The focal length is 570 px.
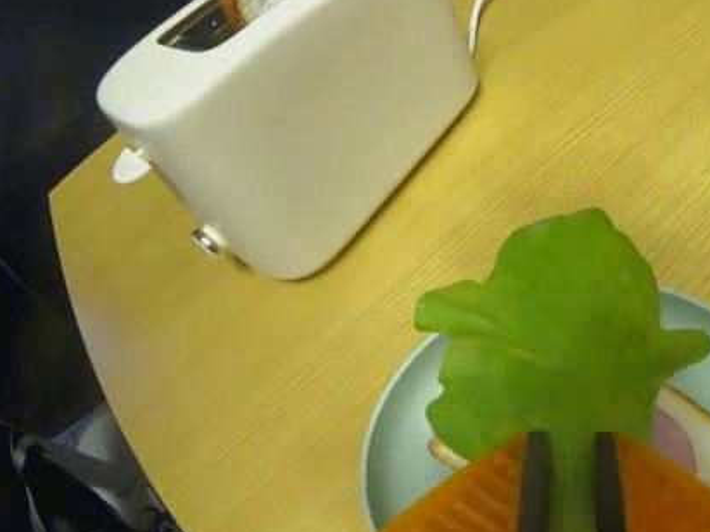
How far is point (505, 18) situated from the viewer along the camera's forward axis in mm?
473

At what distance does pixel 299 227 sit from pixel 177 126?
0.363 ft

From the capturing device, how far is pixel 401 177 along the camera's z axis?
0.380 m

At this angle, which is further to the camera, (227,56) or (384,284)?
(384,284)

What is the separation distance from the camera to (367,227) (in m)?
0.383

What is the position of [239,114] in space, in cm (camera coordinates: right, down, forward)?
(-6.2, -8.1, 27.1)

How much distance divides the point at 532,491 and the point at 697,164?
0.290m

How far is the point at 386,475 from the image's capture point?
0.831 ft

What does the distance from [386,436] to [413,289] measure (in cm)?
11.2

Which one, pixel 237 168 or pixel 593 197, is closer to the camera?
pixel 237 168

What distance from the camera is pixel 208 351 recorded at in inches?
14.95

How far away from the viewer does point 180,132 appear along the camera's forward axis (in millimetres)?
256

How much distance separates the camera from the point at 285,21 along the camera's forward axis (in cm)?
26.0

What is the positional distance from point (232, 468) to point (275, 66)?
0.257 m

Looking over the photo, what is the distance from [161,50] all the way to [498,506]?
0.997ft

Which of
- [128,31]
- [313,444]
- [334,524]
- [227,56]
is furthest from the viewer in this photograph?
[128,31]

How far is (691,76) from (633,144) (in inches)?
3.71

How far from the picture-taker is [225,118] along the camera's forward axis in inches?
10.54

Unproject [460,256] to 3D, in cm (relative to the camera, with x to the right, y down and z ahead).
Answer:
(6.3, -0.7, 33.9)

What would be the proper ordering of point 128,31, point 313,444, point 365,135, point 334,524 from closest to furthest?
point 334,524
point 313,444
point 365,135
point 128,31

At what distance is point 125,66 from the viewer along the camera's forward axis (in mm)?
306

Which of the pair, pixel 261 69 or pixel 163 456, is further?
pixel 163 456

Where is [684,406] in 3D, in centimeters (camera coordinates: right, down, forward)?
(13.2, 7.2, 20.2)
